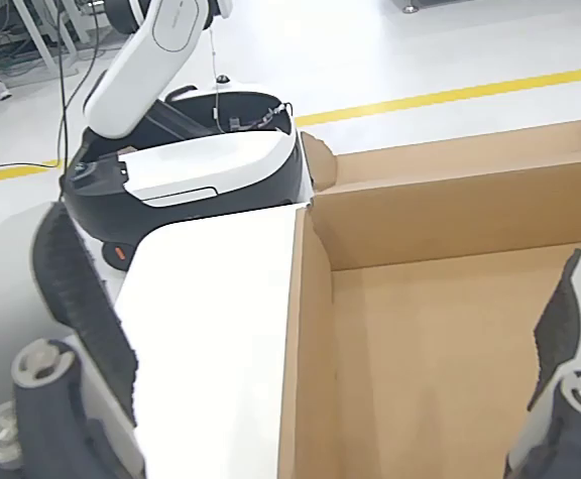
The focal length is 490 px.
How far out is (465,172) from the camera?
0.36 meters

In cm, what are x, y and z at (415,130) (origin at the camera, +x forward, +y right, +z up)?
(184.3, 48.5, 42.4)

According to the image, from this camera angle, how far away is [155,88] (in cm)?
132.4

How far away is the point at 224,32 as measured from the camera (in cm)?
305.2

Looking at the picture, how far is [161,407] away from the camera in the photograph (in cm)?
34.8

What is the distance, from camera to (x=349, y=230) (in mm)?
376

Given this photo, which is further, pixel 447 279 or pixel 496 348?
pixel 447 279

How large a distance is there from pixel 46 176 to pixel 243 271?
2.04 metres

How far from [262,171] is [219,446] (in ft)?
3.42

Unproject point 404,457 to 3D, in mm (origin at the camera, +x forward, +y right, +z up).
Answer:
(267, 64, -122)

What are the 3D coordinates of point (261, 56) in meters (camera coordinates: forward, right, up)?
(2.670, -0.160, 1.020)

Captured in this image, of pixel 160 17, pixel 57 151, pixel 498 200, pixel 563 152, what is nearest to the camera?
pixel 498 200

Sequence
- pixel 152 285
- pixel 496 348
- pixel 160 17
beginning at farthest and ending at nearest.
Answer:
pixel 160 17 > pixel 152 285 > pixel 496 348

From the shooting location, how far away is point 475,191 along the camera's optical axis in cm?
35.3

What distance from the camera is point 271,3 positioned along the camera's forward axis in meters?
3.28

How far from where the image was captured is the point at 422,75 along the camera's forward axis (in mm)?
2166

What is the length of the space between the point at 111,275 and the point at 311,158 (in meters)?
1.07

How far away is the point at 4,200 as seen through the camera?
2103 millimetres

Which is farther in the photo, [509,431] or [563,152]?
[563,152]

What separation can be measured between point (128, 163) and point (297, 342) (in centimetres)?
124.5

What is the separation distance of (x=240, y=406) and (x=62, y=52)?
3.71 m

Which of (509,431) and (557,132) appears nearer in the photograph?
(509,431)

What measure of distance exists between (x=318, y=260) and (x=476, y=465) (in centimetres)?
16.6
